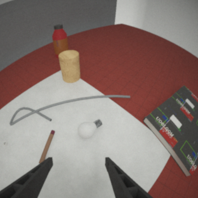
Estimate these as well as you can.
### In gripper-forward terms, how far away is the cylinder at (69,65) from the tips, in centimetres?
Around 12.1 centimetres forward.

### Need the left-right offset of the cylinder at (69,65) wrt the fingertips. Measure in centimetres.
I'd say 2.8 centimetres to the left.

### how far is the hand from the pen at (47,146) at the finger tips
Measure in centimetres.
8.1 centimetres.

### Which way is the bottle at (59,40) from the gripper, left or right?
Hmm, left.

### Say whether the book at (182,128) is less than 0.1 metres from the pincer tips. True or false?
false

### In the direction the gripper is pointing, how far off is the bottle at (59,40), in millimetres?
Approx. 199 millimetres.

